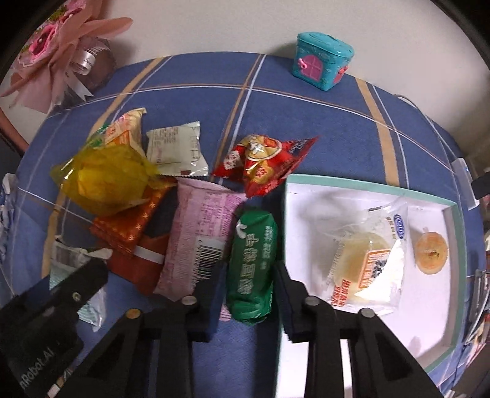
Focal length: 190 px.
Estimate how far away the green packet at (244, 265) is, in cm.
12.1
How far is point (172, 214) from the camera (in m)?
0.165
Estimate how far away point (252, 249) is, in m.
0.118
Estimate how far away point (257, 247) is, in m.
0.119
